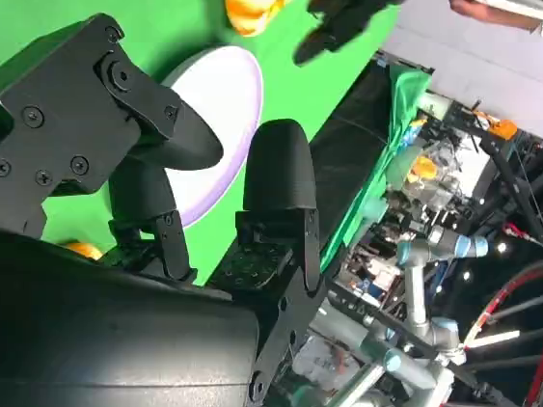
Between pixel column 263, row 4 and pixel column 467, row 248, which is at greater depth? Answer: pixel column 467, row 248
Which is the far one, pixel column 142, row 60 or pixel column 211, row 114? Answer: pixel column 211, row 114
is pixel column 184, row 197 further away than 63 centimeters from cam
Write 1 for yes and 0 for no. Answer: 0
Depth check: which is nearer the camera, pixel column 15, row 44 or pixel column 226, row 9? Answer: pixel column 15, row 44
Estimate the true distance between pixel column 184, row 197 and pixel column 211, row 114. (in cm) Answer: 9.3 centimeters
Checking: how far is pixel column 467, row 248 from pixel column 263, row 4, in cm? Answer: 115.1 centimeters
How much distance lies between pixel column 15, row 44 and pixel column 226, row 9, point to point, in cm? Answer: 17.7 centimeters
